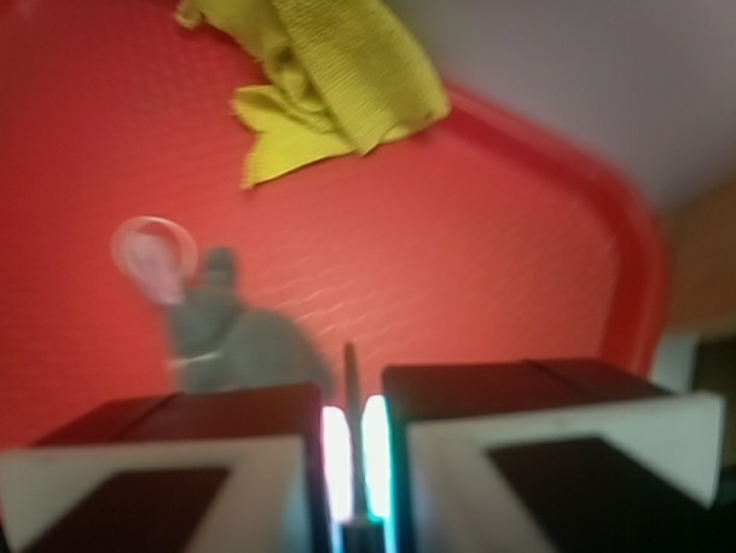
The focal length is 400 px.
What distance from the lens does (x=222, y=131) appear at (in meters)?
0.19

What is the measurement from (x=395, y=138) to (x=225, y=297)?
0.12 meters

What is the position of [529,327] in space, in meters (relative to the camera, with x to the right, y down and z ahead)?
(0.077, 0.024, 0.191)

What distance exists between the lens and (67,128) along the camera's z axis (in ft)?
0.59

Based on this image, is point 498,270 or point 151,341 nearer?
point 151,341

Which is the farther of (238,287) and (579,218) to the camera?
(579,218)

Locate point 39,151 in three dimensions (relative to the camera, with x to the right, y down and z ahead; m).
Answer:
(-0.157, -0.060, 0.174)

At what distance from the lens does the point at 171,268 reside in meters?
0.13

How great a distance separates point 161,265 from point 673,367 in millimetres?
242

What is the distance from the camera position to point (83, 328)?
161 mm

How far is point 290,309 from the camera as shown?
0.18 metres

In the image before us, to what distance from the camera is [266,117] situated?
7.50 inches

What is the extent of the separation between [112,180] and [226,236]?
60 millimetres

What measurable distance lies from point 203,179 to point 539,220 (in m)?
0.17

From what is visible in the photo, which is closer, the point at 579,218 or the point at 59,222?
the point at 59,222

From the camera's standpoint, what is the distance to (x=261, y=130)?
0.623 ft

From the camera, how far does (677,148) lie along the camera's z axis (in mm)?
178

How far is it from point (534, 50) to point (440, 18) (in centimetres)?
4.6

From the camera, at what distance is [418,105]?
186mm

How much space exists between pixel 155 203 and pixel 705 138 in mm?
251

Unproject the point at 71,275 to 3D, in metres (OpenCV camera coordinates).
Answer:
(-0.130, -0.001, 0.164)
